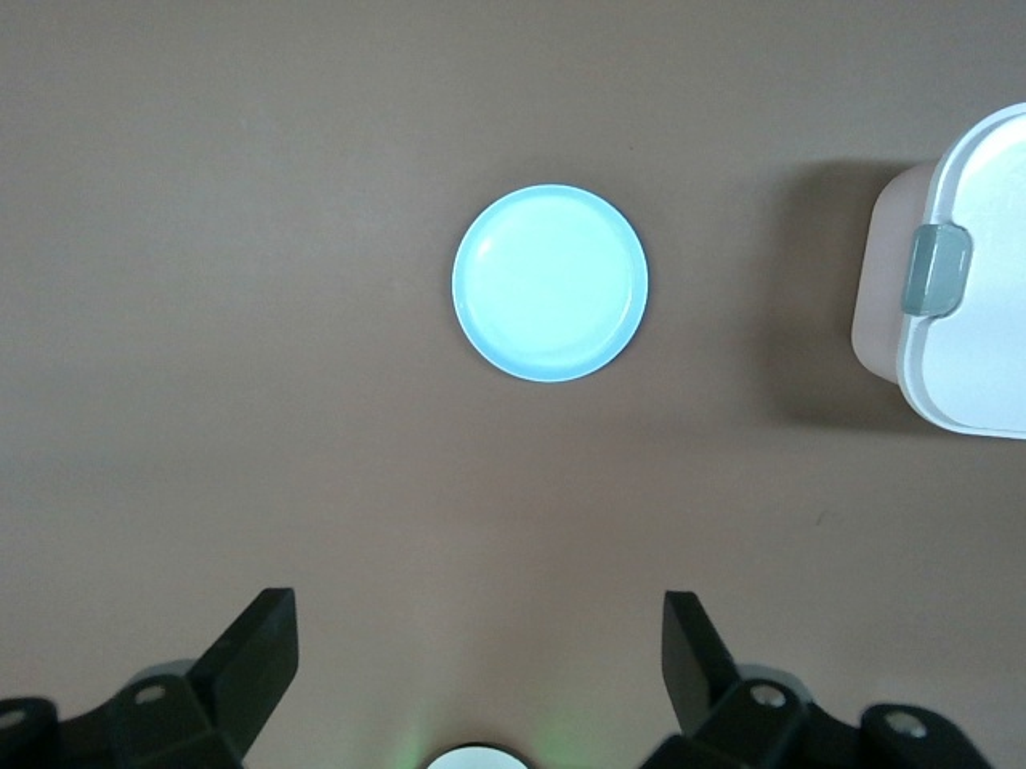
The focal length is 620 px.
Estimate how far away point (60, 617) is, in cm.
71.0
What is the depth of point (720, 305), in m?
0.606
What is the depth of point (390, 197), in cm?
59.8
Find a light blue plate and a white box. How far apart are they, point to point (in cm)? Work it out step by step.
Light blue plate: pixel (549, 284), depth ≈ 60.0 cm
White box: pixel (970, 343), depth ≈ 45.3 cm
Gap in the image plane ≈ 31.1 cm
Depth gap = 60.0 - 45.3 = 14.7 cm
Total distance = sqrt(gap in the image plane^2 + depth gap^2) = sqrt(31.1^2 + 14.7^2) = 34.4 cm
